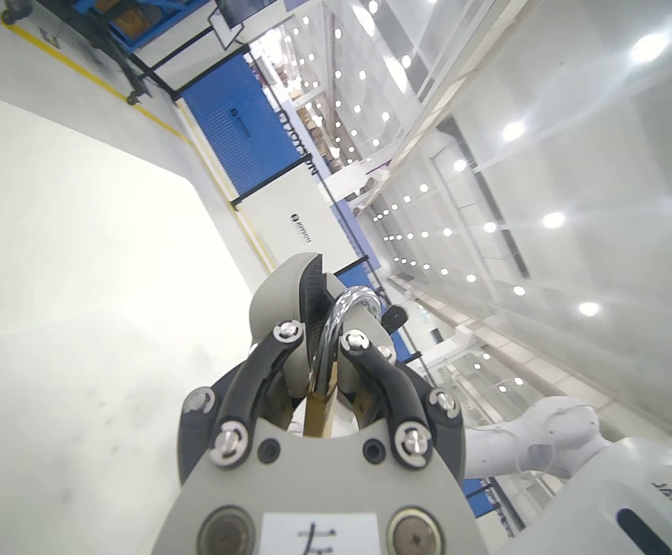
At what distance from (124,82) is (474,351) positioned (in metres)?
7.596

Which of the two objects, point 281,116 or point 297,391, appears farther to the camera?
point 281,116

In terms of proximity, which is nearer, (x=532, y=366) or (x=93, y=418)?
(x=93, y=418)

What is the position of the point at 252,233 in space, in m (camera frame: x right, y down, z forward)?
(-0.905, -0.545, 3.054)

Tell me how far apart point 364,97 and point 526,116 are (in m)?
3.720

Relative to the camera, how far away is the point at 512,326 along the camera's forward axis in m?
5.457

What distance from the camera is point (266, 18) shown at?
241.5 cm

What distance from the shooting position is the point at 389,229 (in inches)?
290.96

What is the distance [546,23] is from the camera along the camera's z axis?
2.553 meters

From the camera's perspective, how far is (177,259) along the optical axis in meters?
0.424

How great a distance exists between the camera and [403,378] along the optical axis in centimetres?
8.0

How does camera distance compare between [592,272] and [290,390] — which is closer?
[290,390]

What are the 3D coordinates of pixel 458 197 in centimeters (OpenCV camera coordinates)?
(277.9, -167.9, 520.5)

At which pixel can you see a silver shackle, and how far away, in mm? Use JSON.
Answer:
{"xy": [344, 312], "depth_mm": 113}

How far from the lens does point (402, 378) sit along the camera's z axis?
3.12 inches

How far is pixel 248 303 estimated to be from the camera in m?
0.608

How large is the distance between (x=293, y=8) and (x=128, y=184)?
3.413 metres

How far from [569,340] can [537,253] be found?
5.867 feet
